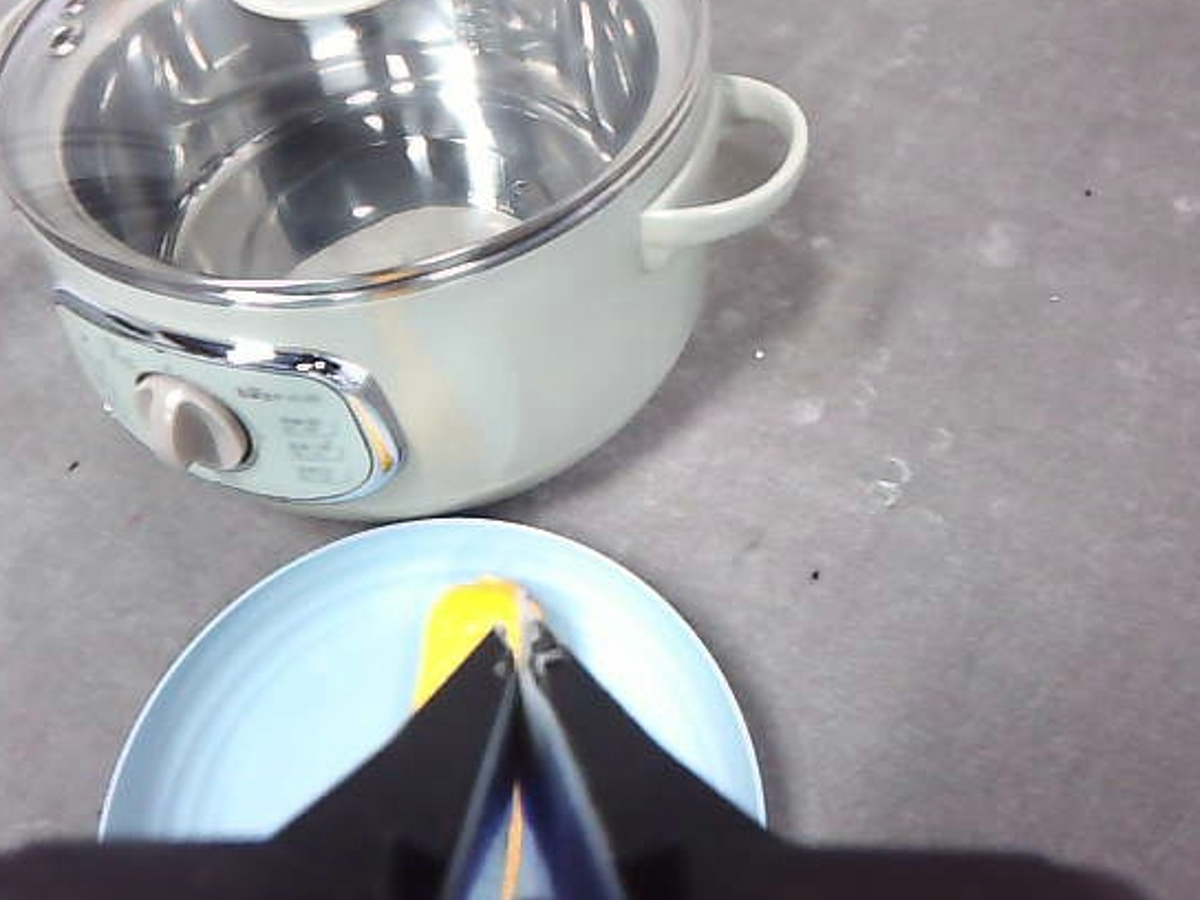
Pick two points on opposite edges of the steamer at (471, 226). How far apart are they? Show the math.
Actual size ~ 21.8 cm
Endpoints: (29, 226), (753, 226)
Size in the image = 753 - 29 = 724 px
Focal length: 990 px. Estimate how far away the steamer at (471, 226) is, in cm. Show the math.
Depth = focal length * actual size / size in the image = 990 * 21.8 / 724 = 29.8 cm
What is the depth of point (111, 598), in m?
0.38
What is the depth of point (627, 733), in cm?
9.9
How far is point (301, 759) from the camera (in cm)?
33.1
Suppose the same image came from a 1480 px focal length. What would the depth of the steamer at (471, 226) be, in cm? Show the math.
Depth = focal length * actual size / size in the image = 1480 * 21.8 / 724 = 44.6 cm
